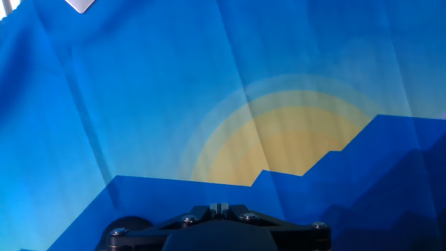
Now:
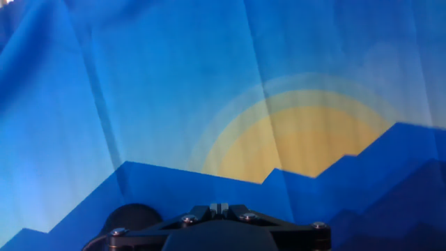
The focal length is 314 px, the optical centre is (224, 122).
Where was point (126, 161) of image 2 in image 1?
[116, 175]
